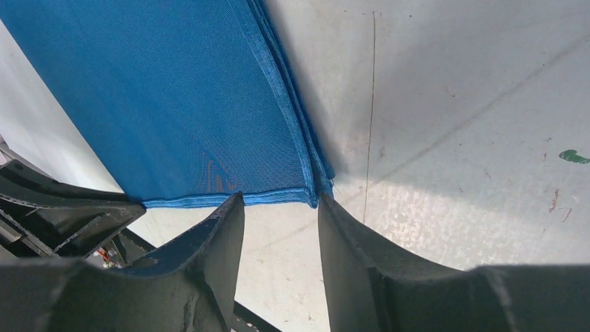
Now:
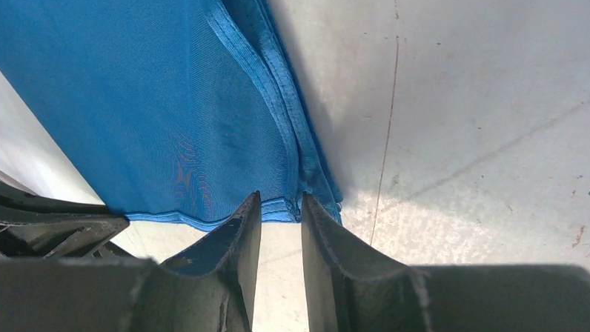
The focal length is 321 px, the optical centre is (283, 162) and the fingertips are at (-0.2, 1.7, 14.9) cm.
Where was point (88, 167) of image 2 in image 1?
[109, 157]
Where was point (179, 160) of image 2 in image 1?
[191, 148]
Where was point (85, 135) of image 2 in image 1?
[105, 124]
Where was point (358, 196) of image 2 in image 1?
[349, 171]
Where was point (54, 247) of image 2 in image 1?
[77, 230]
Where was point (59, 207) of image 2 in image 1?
[82, 194]
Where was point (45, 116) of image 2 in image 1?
[72, 110]
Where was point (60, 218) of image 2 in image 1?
[83, 204]
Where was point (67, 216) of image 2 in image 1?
[89, 202]
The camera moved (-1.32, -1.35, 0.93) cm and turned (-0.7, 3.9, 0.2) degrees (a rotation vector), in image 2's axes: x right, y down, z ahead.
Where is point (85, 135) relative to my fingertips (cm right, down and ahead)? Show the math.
Same point in image 1: (105, 124)
Lens distortion: small
With the camera's turn undone = (105, 124) rotated by (0.7, -3.9, -0.2) degrees = (75, 119)
Shift in y = 119 - 135 = -16 px
Pixels from centre = 119 - 162 = -43 px
Depth = (focal length · move down - pixels from centre · move ahead) / shift = (321 · (-1.35) - (-43) · 0.93) / (-16) = (-433.35 - (-39.99)) / (-16) = -393.36 / (-16) = 24.6 cm
Right of the camera ≈ -15.4 cm
Down from the camera ≈ -2.1 cm
From the fingertips = (right, down, depth) - fingertips = (-15.4, -2.1, 24.6) - (-0.2, 1.7, 14.9) = (-15.2, -3.8, 9.7) cm
Is that point where the fingertips would close? no
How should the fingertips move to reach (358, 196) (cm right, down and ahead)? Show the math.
Same point in image 1: (349, 171)
Lens distortion: small
With the camera's turn undone = (349, 171) rotated by (0.7, -3.9, -0.2) degrees = (327, 167)
Shift in x = 327 - 358 = -31 px
Pixels from centre = 327 - 283 = 44 px
Depth = (focal length · move right - pixels from centre · move ahead) / shift = (321 · (-1.32) - 44 · 0.93) / (-31) = (-423.72 - 40.92) / (-31) = -464.64 / (-31) = 15.0 cm
Right of the camera = (x - centre x) · depth / focal length = (358 - 283) · 15.0 / 321 = 3.5 cm
Down from the camera = (y - centre y) · depth / focal length = (196 - 162) · 15.0 / 321 = 1.6 cm
From the fingertips = (right, down, depth) - fingertips = (3.5, 1.6, 15.0) - (-0.2, 1.7, 14.9) = (3.7, -0.1, 0.1) cm
Is that point where the fingertips would close? maybe
